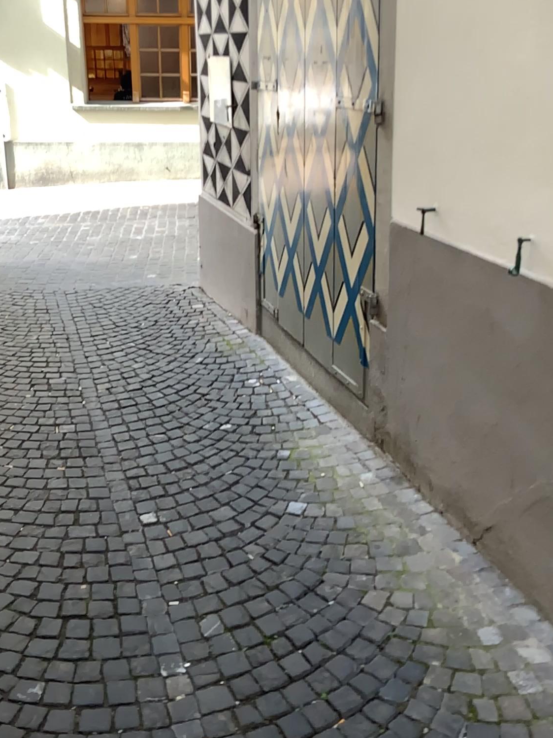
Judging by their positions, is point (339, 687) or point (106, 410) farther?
point (106, 410)

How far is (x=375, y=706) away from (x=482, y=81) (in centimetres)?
175

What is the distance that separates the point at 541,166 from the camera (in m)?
2.10

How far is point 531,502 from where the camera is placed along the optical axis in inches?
92.2

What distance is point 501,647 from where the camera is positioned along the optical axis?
2.27m

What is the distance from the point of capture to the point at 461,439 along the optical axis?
2.69 metres

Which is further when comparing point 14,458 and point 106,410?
point 106,410

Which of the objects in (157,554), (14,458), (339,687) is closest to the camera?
(339,687)

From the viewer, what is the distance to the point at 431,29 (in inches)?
98.1

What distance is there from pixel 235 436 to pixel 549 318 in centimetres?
179

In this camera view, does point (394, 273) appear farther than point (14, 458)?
No

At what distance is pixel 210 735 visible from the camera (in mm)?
2005

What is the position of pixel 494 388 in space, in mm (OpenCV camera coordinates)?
(670, 57, 2450)

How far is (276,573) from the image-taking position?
8.66 feet

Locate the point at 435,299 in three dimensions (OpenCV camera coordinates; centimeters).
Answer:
(55, -24, 273)

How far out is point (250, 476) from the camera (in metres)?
3.27

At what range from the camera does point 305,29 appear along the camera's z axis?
3.49 m

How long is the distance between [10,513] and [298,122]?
2.19m

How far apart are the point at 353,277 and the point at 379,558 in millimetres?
1224

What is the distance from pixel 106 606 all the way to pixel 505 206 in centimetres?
170

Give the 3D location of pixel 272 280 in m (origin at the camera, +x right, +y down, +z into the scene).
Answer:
(-0.02, -0.50, 4.40)

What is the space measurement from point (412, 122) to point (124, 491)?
1778mm

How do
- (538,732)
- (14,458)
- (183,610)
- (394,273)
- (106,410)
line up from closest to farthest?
1. (538,732)
2. (183,610)
3. (394,273)
4. (14,458)
5. (106,410)
